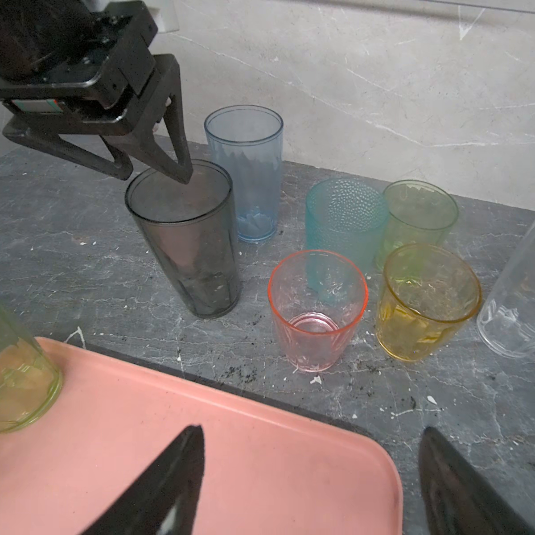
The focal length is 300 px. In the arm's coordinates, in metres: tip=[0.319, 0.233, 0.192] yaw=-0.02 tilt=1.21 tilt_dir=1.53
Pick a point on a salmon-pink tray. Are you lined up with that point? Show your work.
Salmon-pink tray: at (296, 476)
Spot straight below the gripper: (296, 511)
Error right in the image: about -0.001 m
Error up in the image: about 0.021 m
Image right, in the arm's axes = (cos(yaw), sin(yaw)) = (cos(-0.02), sin(-0.02)) = (1.000, -0.020)
Image up, in the arm's axes = (-sin(yaw), cos(yaw)) = (0.020, 1.000)
Move = error right * image right + error up * image up = -0.001 * (1.000, -0.020) + 0.021 * (0.020, 1.000) = (-0.001, 0.021) m
New position = tip + move = (0.319, 0.233) + (-0.001, 0.021) = (0.318, 0.254) m
Distance to move = sqrt((-0.001)^2 + 0.021^2) = 0.021 m
Lined up (within 0.02 m)? 0.021 >= 0.02, so no
